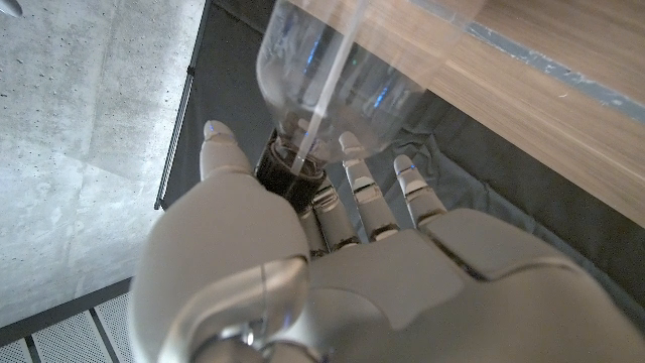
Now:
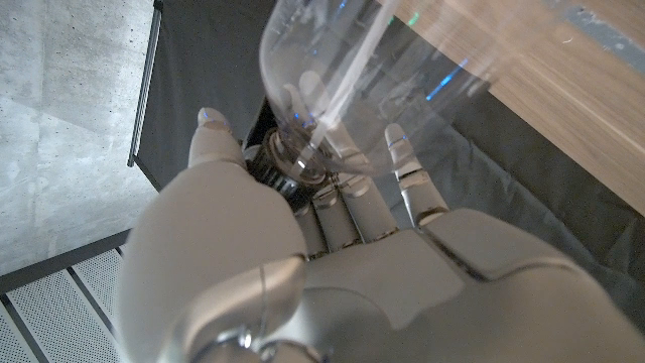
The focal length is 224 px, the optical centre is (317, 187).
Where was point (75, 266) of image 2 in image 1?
[96, 307]
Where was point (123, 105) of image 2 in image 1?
[155, 154]
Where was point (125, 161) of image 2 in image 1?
[152, 204]
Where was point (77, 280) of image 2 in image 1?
[96, 321]
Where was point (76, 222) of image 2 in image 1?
[103, 262]
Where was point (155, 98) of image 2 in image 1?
[183, 146]
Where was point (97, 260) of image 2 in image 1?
[117, 300]
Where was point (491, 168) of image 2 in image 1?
[511, 212]
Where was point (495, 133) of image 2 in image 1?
[511, 176]
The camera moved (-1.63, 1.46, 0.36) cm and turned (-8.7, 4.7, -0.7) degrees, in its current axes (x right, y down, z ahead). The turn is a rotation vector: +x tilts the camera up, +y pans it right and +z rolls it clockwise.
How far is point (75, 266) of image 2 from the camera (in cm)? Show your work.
Match in image 1: (96, 307)
Lens distortion: small, but non-square pixels can throw off triangulation
Depth by eye ≈ 115.1 cm
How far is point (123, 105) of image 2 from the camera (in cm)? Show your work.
Match in image 1: (155, 154)
Lens distortion: small, but non-square pixels can throw off triangulation
Depth by eye ≈ 88.1 cm
